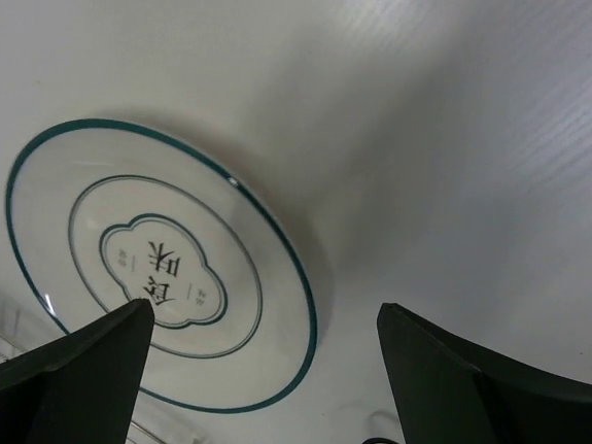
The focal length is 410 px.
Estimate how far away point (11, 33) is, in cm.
19.8
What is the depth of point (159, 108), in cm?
19.2
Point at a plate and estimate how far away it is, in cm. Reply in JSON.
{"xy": [122, 213], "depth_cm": 23.4}
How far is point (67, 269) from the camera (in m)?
0.275
